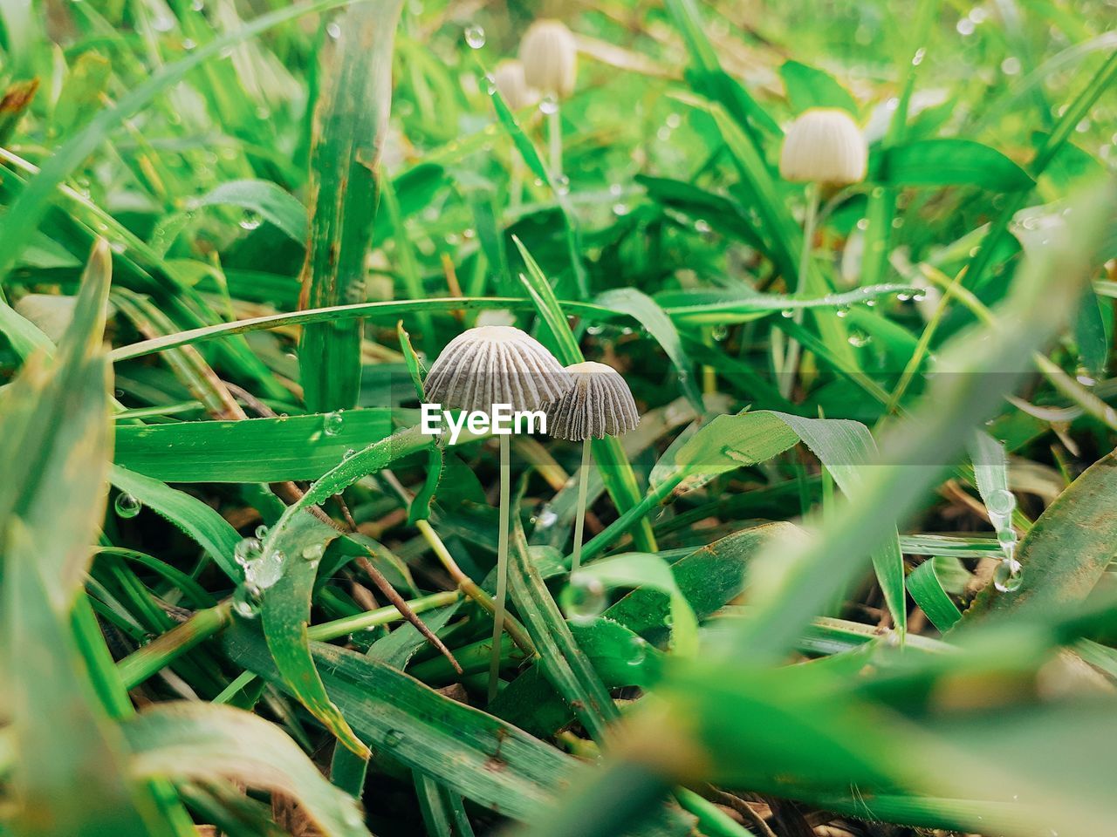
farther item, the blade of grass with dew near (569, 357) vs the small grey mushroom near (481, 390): the blade of grass with dew
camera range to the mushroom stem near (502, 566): 4.1 inches
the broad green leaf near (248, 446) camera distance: 4.4 inches
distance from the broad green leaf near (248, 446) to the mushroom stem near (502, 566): 1.3 inches
